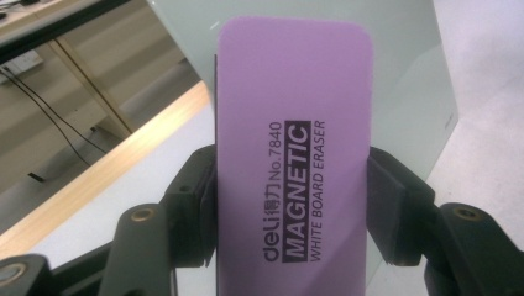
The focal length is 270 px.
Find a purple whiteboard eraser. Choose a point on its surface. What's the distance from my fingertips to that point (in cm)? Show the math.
Where the fingertips would meet: at (284, 165), depth: about 11.4 cm
Purple whiteboard eraser: at (295, 67), depth: about 7.7 cm
Ahead = object depth - fingertip depth = 7.7 - 11.4 = -3.7 cm
Right of the fingertips: about 0.0 cm
Down from the fingertips: about -3.1 cm
Total distance = sqrt(ahead^2 + right^2 + down^2) = sqrt((-3.7)^2 + 0.0^2 + (-3.1)^2) = 4.8 cm
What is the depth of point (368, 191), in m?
0.082
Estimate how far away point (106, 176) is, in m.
0.383
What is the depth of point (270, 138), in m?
0.077
